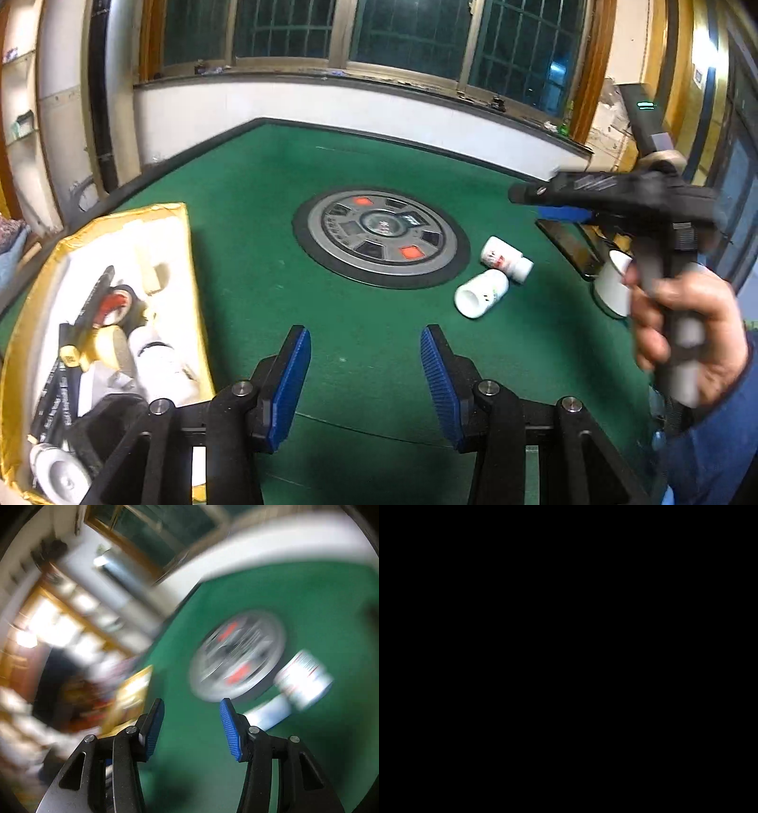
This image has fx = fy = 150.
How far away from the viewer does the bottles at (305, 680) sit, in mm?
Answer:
160 millimeters
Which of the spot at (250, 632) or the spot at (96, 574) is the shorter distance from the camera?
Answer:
the spot at (250, 632)
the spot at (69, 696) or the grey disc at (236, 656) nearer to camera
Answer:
the grey disc at (236, 656)
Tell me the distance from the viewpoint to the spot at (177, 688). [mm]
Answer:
346 millimeters
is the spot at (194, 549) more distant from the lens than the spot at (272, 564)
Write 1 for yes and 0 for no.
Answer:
1
